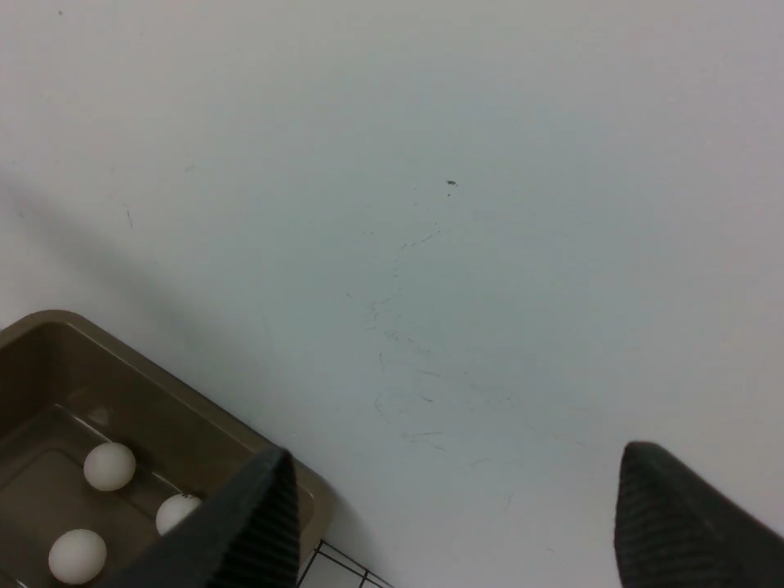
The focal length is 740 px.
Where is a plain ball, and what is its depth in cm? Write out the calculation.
Pixel: (112, 460)
Opposite edges: (109, 443), (109, 491)
Apparent size = 491 - 443 = 48 px
Real size ≈ 3.9 cm
Distance from the camera = focal length × real size / apparent size = 740 × 3.9 / 48 = 60.1 cm
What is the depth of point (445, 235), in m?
0.421
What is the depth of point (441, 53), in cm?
36.1
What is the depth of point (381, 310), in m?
0.475
